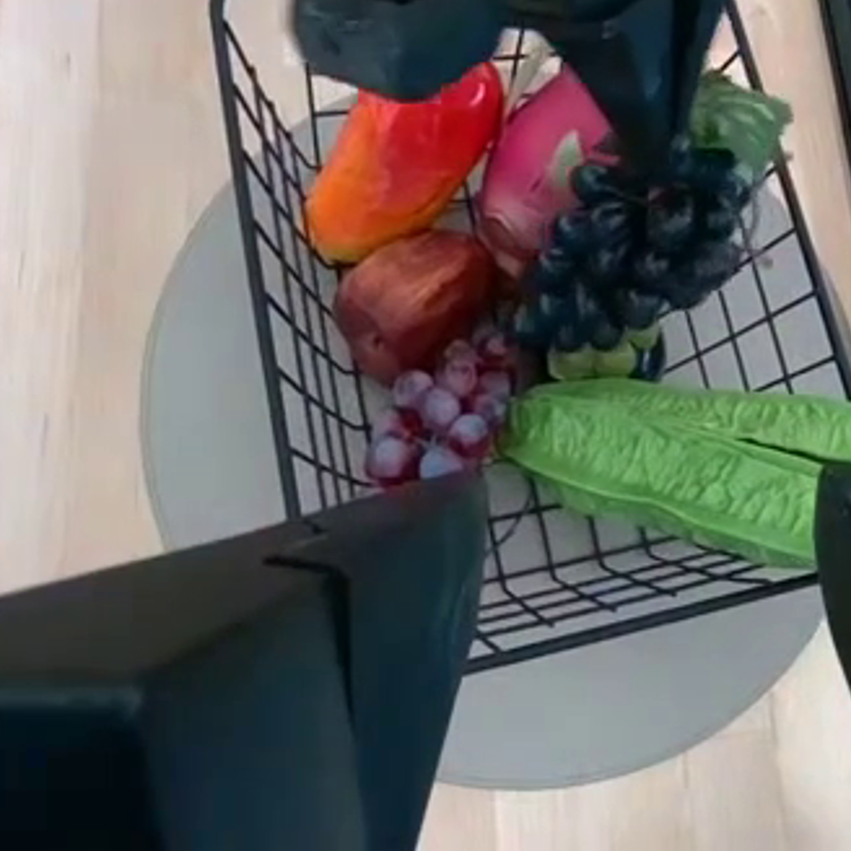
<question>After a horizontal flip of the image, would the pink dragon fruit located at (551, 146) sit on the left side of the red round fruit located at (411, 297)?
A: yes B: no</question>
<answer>A</answer>
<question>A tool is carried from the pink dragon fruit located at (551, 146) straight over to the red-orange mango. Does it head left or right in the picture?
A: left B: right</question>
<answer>A</answer>
